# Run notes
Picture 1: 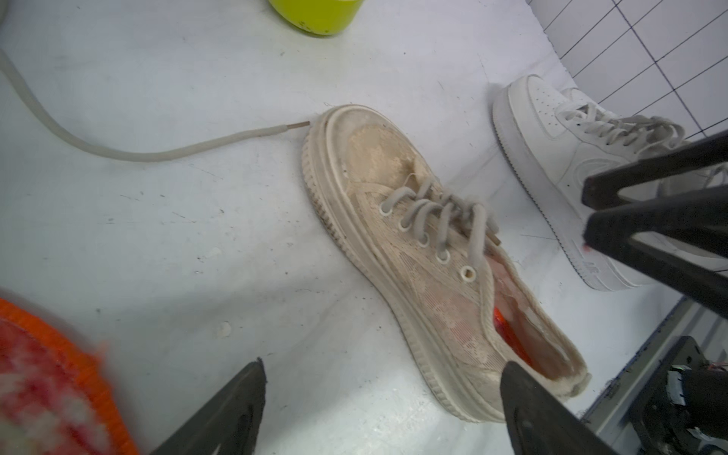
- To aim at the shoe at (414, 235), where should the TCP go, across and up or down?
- Move 24 millimetres right and 16 millimetres up.
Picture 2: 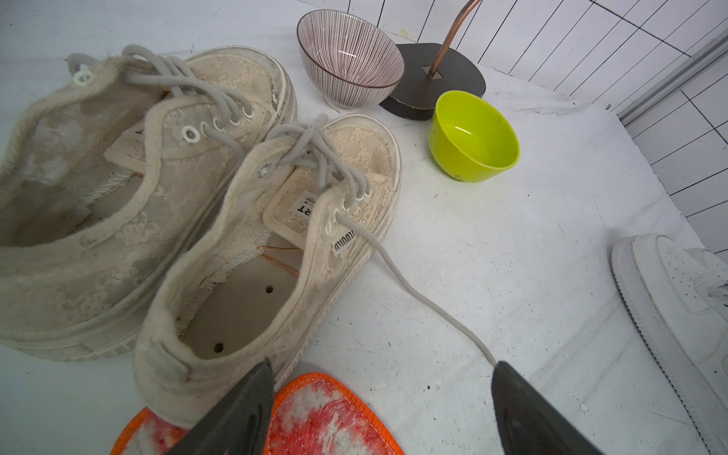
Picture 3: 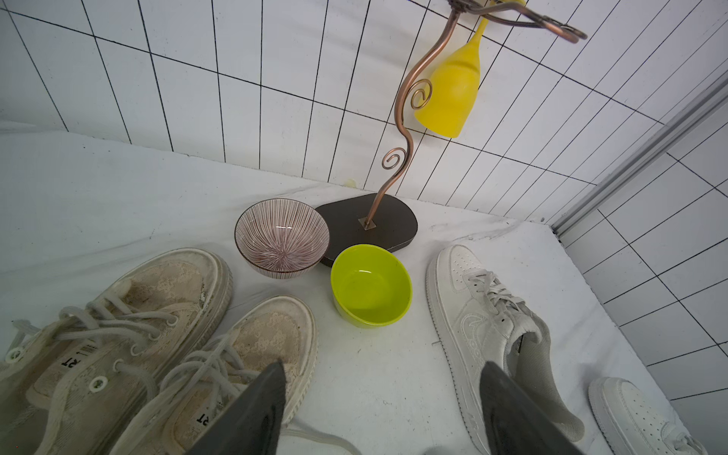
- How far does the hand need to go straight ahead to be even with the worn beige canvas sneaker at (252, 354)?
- Roughly 101 millimetres.
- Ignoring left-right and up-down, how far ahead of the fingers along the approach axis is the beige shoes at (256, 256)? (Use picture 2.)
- 81 millimetres along the approach axis.
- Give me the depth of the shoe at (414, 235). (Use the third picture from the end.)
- Looks like 151 millimetres.
